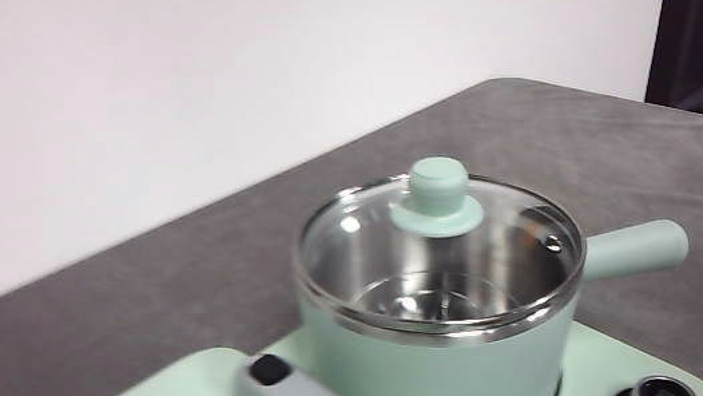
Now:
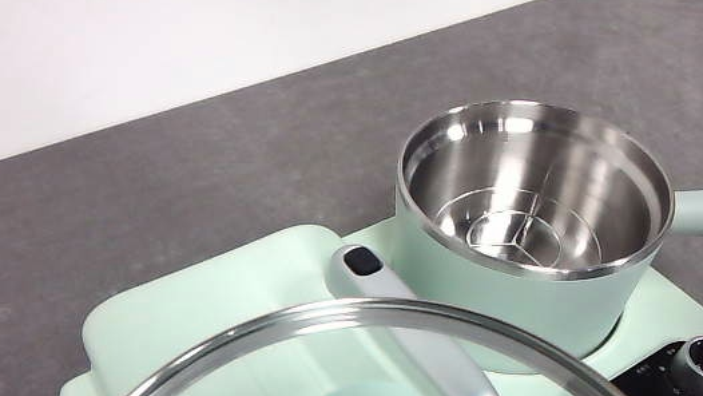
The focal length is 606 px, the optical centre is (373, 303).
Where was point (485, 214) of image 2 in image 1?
[399, 300]
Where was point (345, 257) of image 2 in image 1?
[250, 370]
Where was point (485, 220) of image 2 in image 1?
[401, 306]
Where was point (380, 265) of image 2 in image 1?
[289, 369]
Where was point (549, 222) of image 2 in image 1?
[465, 294]
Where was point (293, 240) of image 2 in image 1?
[192, 367]
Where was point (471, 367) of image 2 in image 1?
out of view
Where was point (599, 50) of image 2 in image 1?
[474, 146]
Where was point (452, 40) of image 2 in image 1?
[336, 160]
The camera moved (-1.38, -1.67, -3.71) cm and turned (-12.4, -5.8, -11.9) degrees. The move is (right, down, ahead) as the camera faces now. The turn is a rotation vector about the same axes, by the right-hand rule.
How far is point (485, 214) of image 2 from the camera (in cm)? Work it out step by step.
Match in image 1: (399, 300)
Lens distortion: small
Corrected for the turn = (399, 300) rotated by (12.4, 5.8, 11.9) degrees = (476, 179)
Disparity in y = 179 − 214 = -35 px
Pixels from centre = 179 − 303 = -124 px
Depth = (focal length × move down − pixels from centre × move ahead) ÷ disparity = (606 × (-1.67) − (-124) × (-3.71)) ÷ (-35) = (-1012.02 − 460.04) ÷ (-35) = -1472.06 ÷ (-35) = 42.1 cm
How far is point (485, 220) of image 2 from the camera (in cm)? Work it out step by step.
Match in image 1: (401, 306)
Lens distortion: small
Corrected for the turn = (401, 306) rotated by (12.4, 5.8, 11.9) degrees = (477, 186)
Disparity in y = 186 − 220 = -34 px
Pixels from centre = 186 − 303 = -117 px
Depth = (focal length × move down − pixels from centre × move ahead) ÷ disparity = (606 × (-1.67) − (-117) × (-3.71)) ÷ (-34) = (-1012.02 − 434.07) ÷ (-34) = -1446.09 ÷ (-34) = 42.5 cm
